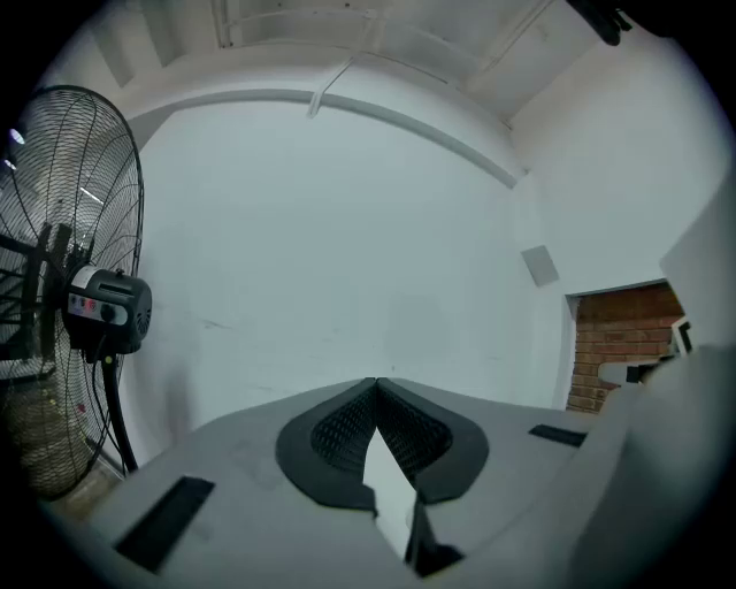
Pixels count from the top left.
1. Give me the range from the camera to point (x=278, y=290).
45.3 centimetres.
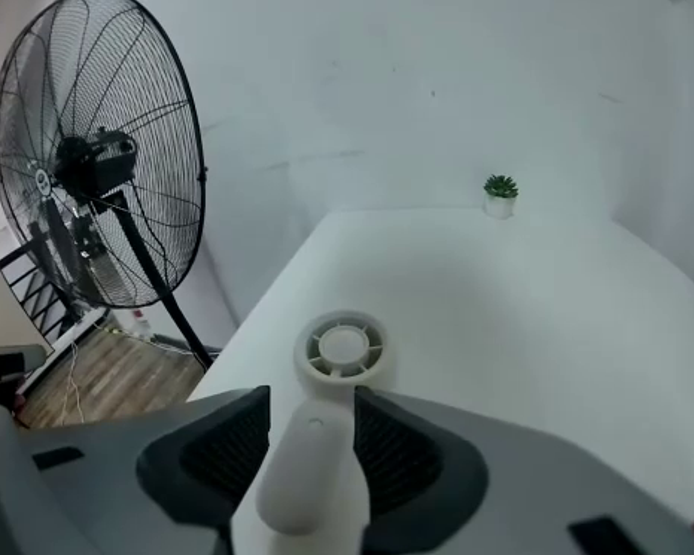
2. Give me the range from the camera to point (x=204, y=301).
83.6 centimetres.
